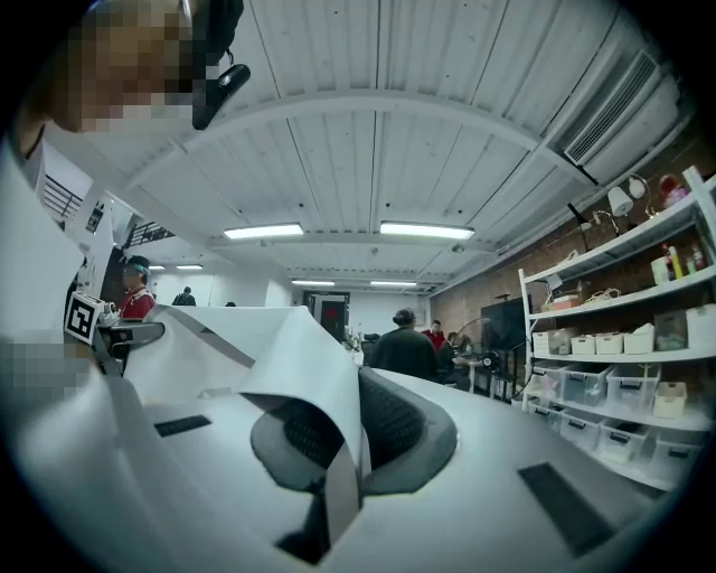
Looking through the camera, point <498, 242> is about 2.61 m away.
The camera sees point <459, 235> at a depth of 1.92 m.
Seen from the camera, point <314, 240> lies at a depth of 2.74 m.
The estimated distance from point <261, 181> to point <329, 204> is 0.91 m.
